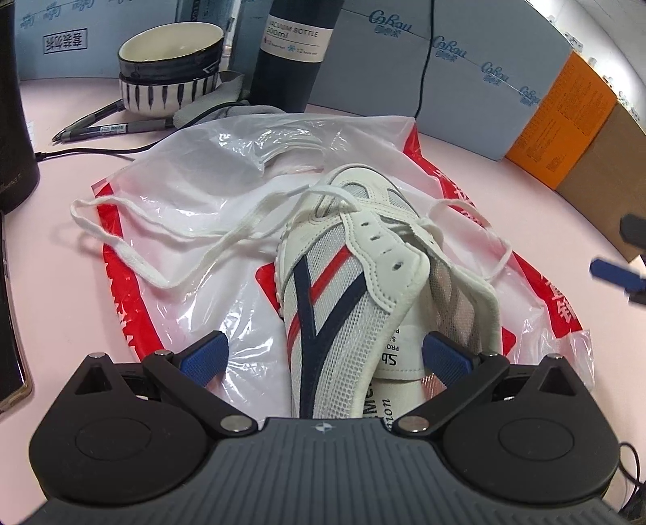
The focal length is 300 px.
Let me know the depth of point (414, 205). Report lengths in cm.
27.4 centimeters
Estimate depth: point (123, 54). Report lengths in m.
0.199 meters
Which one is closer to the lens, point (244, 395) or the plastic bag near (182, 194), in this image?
point (244, 395)
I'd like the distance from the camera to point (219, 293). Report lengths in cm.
16.7 centimeters
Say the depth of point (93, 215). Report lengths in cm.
17.2 centimeters
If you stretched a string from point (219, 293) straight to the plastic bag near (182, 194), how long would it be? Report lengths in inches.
3.2 inches
